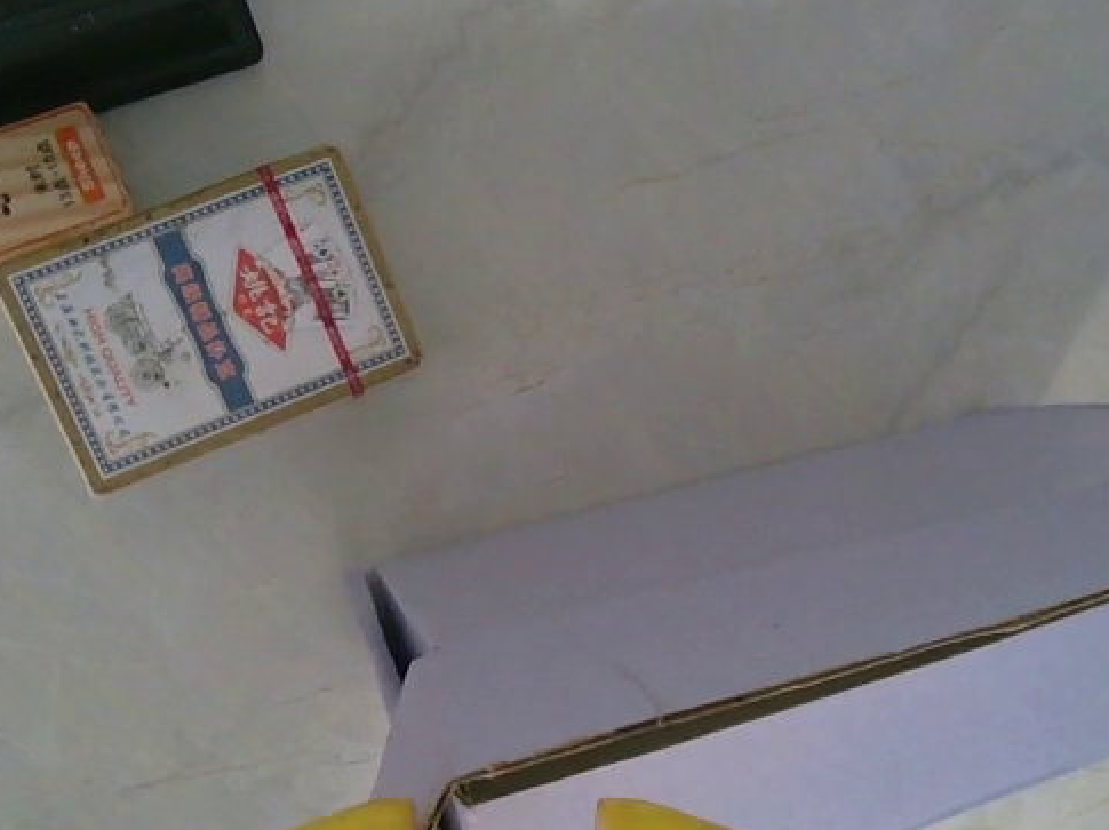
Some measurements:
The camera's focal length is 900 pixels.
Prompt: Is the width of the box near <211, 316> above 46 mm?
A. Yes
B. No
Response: A

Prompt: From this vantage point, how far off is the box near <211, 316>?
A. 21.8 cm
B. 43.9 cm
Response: A

